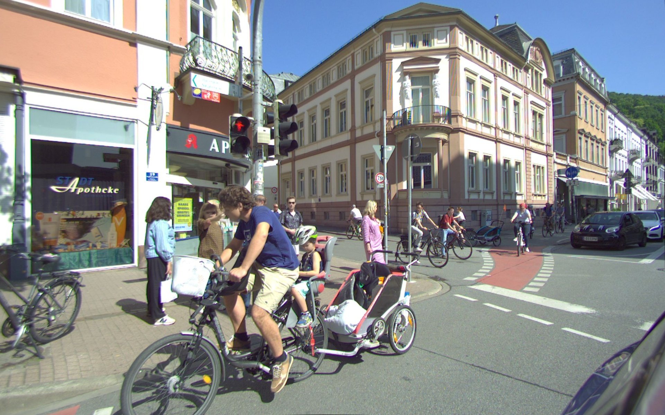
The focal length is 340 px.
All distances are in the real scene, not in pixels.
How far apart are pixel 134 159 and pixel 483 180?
19.2 meters

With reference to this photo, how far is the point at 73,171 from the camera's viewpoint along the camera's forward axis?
8472 millimetres

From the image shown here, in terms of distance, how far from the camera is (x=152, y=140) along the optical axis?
29.4 feet

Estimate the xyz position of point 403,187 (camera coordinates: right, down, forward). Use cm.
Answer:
(435, -89, 1978)

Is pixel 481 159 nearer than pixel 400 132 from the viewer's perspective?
No

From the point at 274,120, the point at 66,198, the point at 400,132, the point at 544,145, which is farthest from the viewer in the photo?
the point at 544,145

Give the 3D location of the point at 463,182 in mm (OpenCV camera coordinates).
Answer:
(7632, -1170, 19374)

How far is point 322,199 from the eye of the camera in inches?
1032

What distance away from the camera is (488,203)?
21389 millimetres

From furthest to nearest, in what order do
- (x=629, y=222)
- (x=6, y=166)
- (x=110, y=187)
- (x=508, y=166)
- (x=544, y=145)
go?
(x=544, y=145) → (x=508, y=166) → (x=629, y=222) → (x=110, y=187) → (x=6, y=166)

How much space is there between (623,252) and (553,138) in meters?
21.8

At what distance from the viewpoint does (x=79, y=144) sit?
26.9 feet

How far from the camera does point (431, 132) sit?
60.3 feet

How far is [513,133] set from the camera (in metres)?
24.4

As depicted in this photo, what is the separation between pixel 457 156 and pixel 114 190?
1674cm

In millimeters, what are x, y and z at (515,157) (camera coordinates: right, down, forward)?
(13388, -3147, 24519)

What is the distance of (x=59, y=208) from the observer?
829cm

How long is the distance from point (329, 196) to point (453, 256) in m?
15.0

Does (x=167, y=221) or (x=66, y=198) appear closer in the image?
(x=167, y=221)

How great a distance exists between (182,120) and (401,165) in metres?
13.2

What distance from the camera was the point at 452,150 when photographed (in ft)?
63.4

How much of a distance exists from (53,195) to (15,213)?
0.93 m

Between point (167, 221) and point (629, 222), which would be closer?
point (167, 221)
